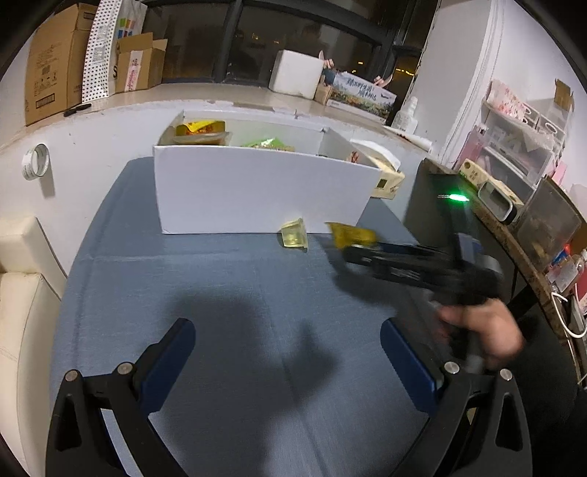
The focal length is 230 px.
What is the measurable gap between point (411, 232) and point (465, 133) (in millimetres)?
507

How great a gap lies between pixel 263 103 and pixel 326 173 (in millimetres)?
325

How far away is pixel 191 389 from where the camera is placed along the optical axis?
0.497ft

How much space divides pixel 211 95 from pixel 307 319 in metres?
0.525

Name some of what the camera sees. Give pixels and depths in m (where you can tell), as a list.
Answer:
- white box [257, 191]: 0.252 m
- tape roll [36, 161]
- blue table [257, 312]: 0.222 m
- cream chair [22, 294]

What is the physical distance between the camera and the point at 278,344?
0.667ft

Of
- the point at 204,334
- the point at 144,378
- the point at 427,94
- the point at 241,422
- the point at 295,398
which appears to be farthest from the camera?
the point at 427,94

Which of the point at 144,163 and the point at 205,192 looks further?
the point at 144,163

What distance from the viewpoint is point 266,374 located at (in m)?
0.180

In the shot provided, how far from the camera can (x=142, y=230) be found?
0.255m

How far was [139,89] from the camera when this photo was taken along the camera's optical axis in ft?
1.512

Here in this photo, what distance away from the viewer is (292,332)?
0.708 ft

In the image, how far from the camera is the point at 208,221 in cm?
26.7

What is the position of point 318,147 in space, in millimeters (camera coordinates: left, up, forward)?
(-62, 223, 432)

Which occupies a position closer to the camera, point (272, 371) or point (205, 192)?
point (272, 371)

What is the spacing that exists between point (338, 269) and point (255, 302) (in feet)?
0.405

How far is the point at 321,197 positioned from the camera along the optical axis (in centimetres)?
28.3

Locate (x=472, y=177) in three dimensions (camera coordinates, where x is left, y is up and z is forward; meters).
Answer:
(-0.640, 0.269, 0.559)
